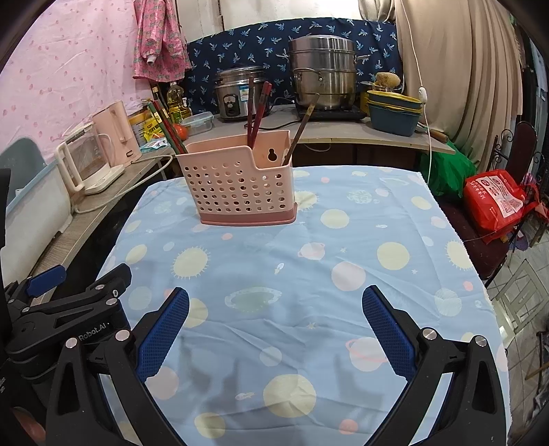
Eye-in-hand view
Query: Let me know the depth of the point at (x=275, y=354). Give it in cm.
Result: 20.4 cm
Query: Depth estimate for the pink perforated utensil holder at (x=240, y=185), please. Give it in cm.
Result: 33.3 cm
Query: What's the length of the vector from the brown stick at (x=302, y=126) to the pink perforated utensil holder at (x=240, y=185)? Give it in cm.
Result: 13.5 cm
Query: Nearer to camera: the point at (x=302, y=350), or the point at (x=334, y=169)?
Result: The point at (x=302, y=350)
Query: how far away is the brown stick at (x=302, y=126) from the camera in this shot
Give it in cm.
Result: 30.4 cm
